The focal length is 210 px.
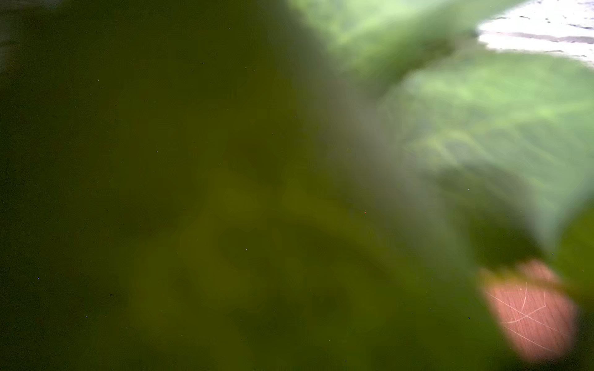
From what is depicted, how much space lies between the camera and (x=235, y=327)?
0.154 ft

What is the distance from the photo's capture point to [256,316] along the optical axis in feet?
0.137

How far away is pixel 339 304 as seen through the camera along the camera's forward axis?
45mm

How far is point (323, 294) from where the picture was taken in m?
0.045

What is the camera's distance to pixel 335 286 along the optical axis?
0.047 meters

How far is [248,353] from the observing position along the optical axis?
1.96 inches
